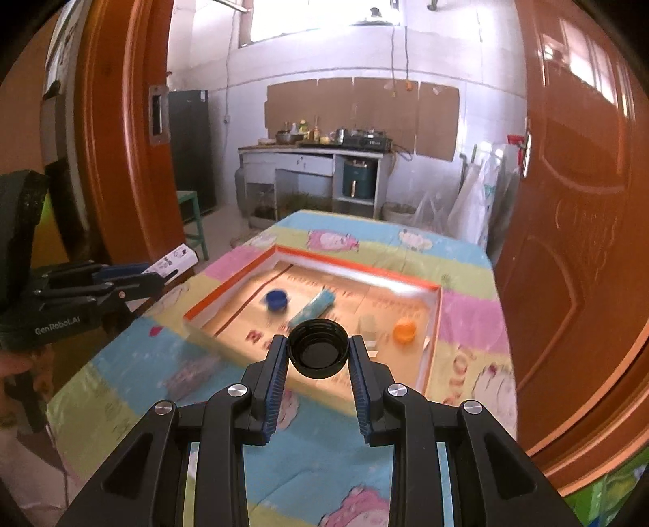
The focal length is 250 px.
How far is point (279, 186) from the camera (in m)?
1.973
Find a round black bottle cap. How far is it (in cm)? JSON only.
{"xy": [319, 354], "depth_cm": 12.6}
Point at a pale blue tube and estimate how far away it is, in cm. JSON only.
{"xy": [314, 309], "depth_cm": 33.2}
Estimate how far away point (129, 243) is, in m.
0.300
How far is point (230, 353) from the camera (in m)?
0.264
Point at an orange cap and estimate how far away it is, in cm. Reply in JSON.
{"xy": [405, 330], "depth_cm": 29.9}
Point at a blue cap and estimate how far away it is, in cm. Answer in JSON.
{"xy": [277, 299], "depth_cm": 34.8}
